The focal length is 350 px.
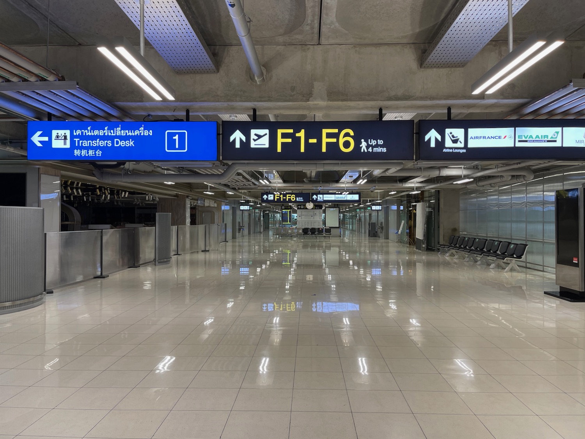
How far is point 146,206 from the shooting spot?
35.1 metres

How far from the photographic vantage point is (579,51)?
5.38 meters

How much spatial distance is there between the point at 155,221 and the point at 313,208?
18.7 metres

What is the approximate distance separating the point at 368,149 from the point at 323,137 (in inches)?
26.3

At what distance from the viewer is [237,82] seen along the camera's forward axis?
557cm

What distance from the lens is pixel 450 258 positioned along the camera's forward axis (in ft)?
52.3

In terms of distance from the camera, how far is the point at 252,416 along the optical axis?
3.00 metres

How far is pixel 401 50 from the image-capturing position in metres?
5.40

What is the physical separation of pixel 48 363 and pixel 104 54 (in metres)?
3.56

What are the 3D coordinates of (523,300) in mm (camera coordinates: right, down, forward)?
(5013, 1763, 7551)

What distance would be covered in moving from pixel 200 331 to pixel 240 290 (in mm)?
3179

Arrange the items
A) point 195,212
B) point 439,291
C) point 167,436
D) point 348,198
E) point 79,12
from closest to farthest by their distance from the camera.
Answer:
1. point 167,436
2. point 79,12
3. point 439,291
4. point 348,198
5. point 195,212

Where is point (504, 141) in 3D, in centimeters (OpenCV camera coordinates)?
(297, -110, 488)

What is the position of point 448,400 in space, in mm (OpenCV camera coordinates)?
(1480, 1710, 3291)

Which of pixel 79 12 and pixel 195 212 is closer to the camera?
pixel 79 12

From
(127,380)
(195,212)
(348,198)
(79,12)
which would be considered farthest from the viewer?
(195,212)

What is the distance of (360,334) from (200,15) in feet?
16.5

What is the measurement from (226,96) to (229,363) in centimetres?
400

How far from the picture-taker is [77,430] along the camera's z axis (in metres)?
2.80

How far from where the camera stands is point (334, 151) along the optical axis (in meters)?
4.98

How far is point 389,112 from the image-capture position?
252 inches

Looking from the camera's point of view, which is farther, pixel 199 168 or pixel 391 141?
pixel 199 168

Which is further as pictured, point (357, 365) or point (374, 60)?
point (374, 60)
